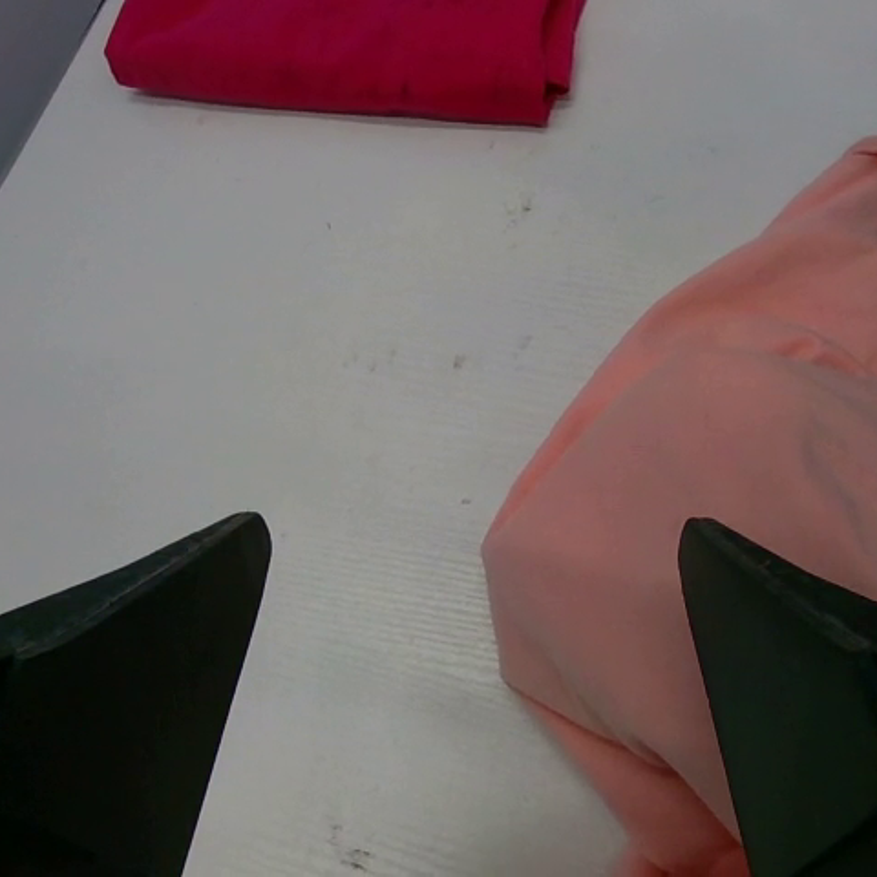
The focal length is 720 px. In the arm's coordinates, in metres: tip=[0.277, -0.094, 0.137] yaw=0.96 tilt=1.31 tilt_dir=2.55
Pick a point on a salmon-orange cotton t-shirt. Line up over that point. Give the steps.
Salmon-orange cotton t-shirt: at (837, 338)
Going straight down, the gripper lands at: (506, 626)
Error right in the image ≈ 0.123 m
Error up in the image ≈ 0.098 m
Image right, in the arm's axes = (cos(yaw), sin(yaw)) = (cos(0.96), sin(0.96)) = (0.574, 0.819)
Image up, in the arm's axes = (-sin(yaw), cos(yaw)) = (-0.819, 0.574)
Move = error right * image right + error up * image up = 0.123 * (0.574, 0.819) + 0.098 * (-0.819, 0.574) = (-0.010, 0.157) m
Target = tip + move = (0.277, -0.094) + (-0.010, 0.157) = (0.267, 0.063) m
Distance to move = sqrt((-0.010)^2 + 0.157^2) = 0.157 m
Already lined up (within 0.02 m)? 0.157 >= 0.02, so no
